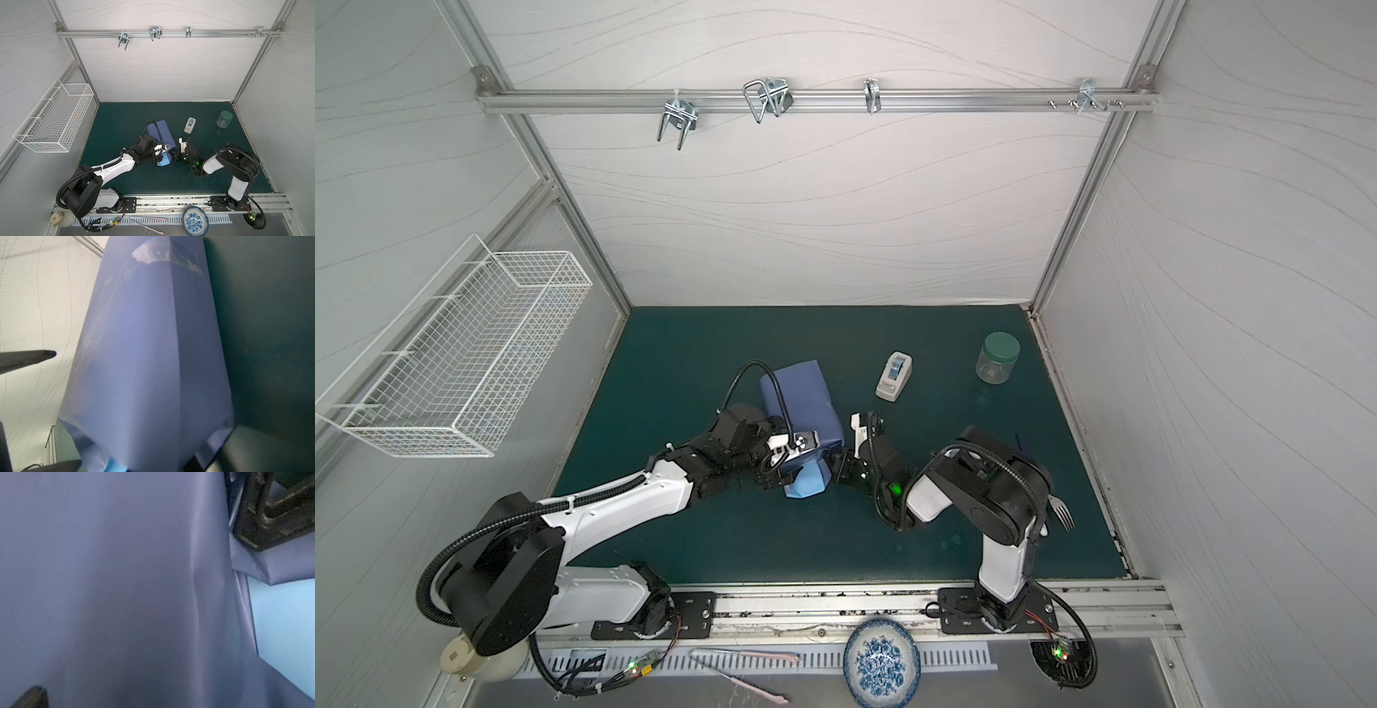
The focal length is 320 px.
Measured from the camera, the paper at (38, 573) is 6.6 inches away.
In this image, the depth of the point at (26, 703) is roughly 3.7 inches.
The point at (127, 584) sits 5.5 inches from the camera.
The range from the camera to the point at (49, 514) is 6.5 inches.
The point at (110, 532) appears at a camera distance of 5.7 inches.
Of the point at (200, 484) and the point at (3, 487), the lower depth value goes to the point at (200, 484).
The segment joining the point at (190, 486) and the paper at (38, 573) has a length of 3.6 inches.
